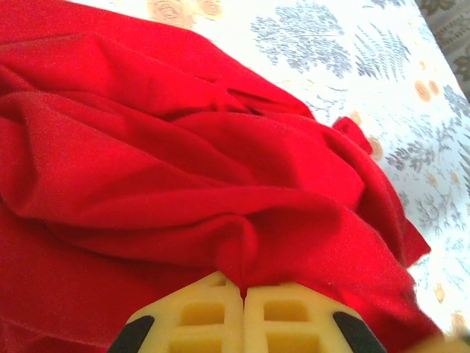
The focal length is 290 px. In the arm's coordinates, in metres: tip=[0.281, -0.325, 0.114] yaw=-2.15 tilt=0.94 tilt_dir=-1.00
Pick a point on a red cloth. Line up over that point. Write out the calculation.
Red cloth: at (158, 167)
Where the gripper would land: (243, 281)
Error right in the image ≈ -0.026 m
Error up in the image ≈ 0.045 m
Image right, in the arm's axes = (cos(yaw), sin(yaw)) = (cos(-2.15), sin(-2.15)) = (-0.547, -0.837)
Image up, in the arm's axes = (-sin(yaw), cos(yaw)) = (0.837, -0.547)
Move = error right × image right + error up × image up = -0.026 × (-0.547, -0.837) + 0.045 × (0.837, -0.547) = (0.052, -0.003) m
Target = tip + move = (0.281, -0.325) + (0.052, -0.003) = (0.333, -0.328) m
Length of the move = √(0.052² + (-0.003)²) = 0.052 m
Lined up before the move (within 0.02 m)? 0.052 ≥ 0.02, so no
